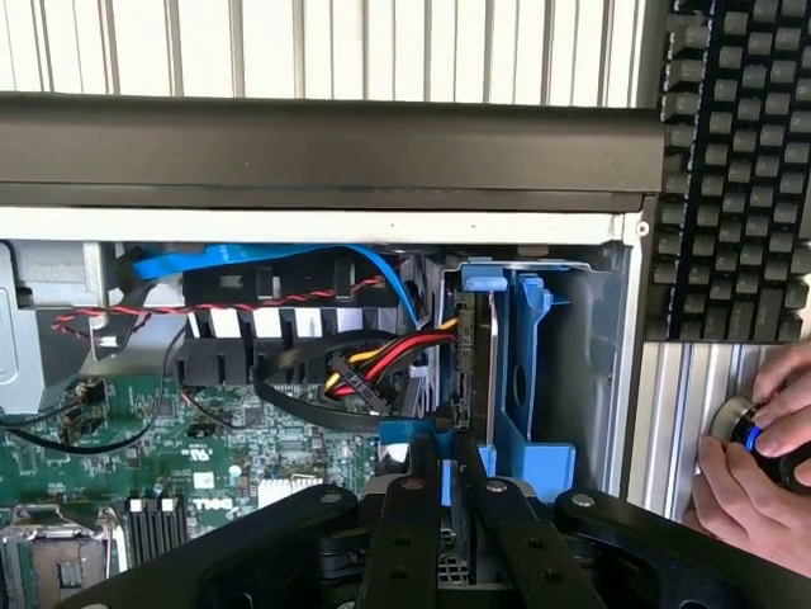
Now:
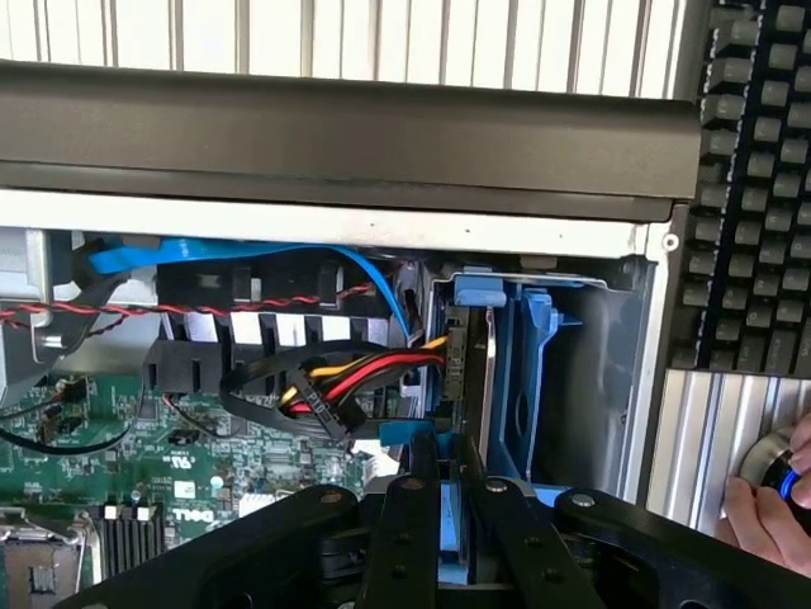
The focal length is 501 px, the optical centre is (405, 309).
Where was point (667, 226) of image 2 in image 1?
[639, 215]
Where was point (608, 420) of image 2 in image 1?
[596, 385]
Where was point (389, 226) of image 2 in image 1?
[407, 225]
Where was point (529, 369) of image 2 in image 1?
[525, 345]
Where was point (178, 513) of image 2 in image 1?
[198, 503]
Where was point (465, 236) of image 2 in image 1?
[471, 231]
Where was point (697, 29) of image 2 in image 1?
[656, 33]
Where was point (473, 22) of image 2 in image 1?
[453, 30]
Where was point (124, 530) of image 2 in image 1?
[148, 522]
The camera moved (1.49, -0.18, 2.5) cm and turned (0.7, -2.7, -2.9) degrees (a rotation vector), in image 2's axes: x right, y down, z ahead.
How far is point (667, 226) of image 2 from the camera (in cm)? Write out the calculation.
Same point in image 1: (639, 215)
Lens distortion: small
With the camera's turn undone = (639, 215) rotated by (-0.7, 2.7, 2.9) degrees = (672, 232)
Disparity in y = 232 − 226 = 6 px, too small to triangulate
Depth by eye ≈ 14.9 cm
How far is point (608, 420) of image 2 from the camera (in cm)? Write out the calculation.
Same point in image 1: (596, 385)
Lens distortion: small
With the camera's turn undone = (596, 385) rotated by (-0.7, 2.7, 2.9) degrees = (620, 403)
Disparity in y = 403 − 420 = -17 px
Pixels from centre = 403 − 309 = 94 px
Depth = (focal length × move down − pixels from centre × move ahead) ÷ disparity = (501 × (-0.18) − 94 × 2.5) ÷ (-17) = (-90.18 − 235) ÷ (-17) = -325.18 ÷ (-17) = 19.1 cm
